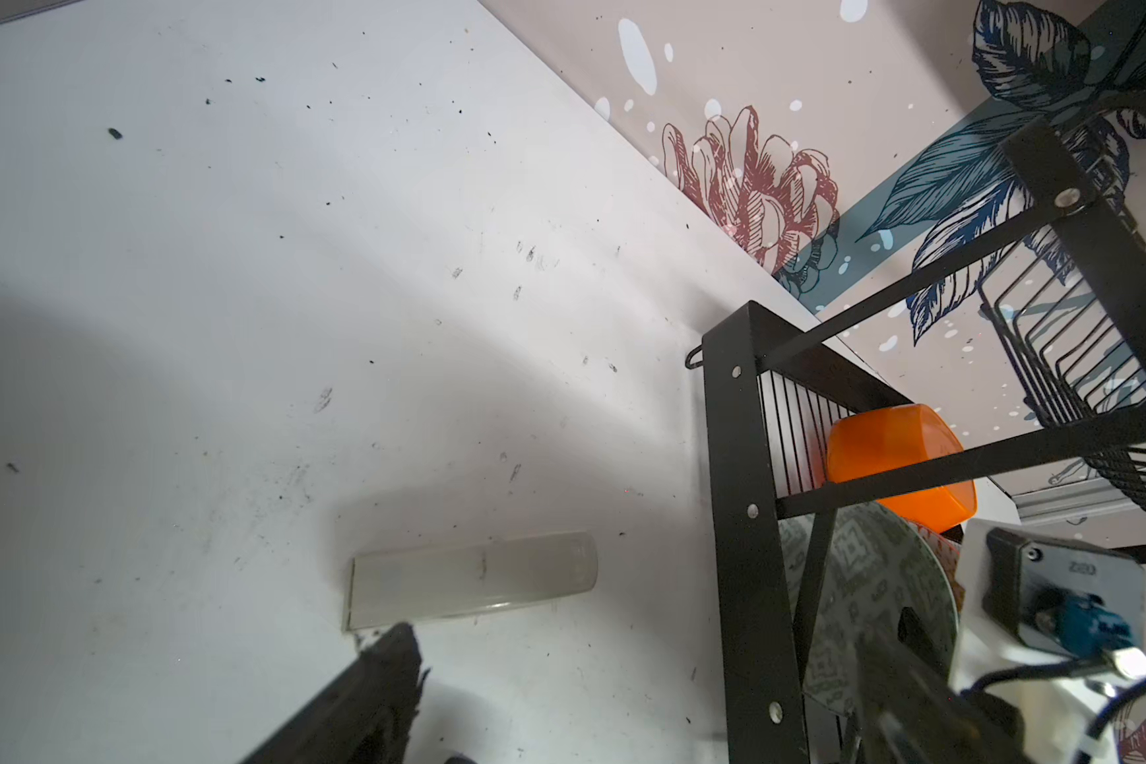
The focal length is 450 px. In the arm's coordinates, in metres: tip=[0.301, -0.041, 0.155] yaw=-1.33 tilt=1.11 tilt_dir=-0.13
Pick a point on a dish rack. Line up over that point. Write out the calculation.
Dish rack: at (1145, 421)
Where the gripper would land: (430, 655)
Gap right in the image ≈ 0.164 m
Gap up in the image ≈ 0.062 m
Image right, in the arm's axes = (cos(yaw), sin(yaw)) = (cos(-1.33), sin(-1.33)) = (0.238, -0.971)
Image up, in the arm's axes = (-sin(yaw), cos(yaw)) = (0.971, 0.238)
Move = gap right × image right + gap up × image up = 0.164 × (0.238, -0.971) + 0.062 × (0.971, 0.238) = (0.099, -0.144) m
Goal = tip + move = (0.301, -0.041) + (0.099, -0.144) = (0.400, -0.185) m
Length of the move = √(0.099² + (-0.144)²) = 0.175 m
Lined up already (within 0.02 m)? 0.175 ≥ 0.02, so no
